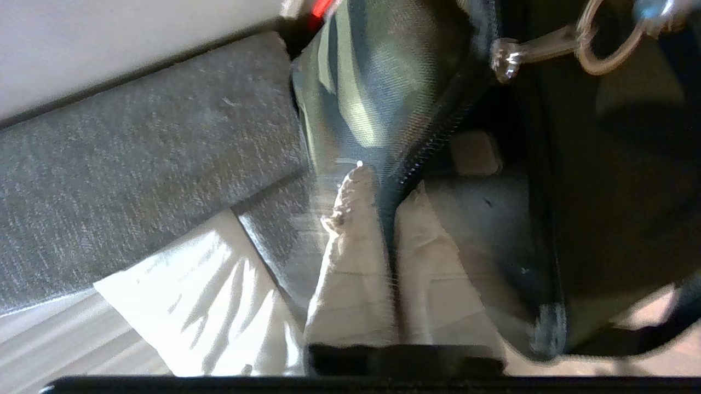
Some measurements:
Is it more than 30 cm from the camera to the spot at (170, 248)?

yes

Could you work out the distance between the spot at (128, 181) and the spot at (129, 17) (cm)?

26.9 cm

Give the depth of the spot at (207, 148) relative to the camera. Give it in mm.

592 mm

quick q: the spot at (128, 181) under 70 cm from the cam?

yes

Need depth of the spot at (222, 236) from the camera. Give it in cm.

65.9 cm

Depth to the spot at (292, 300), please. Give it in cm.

70.2 cm

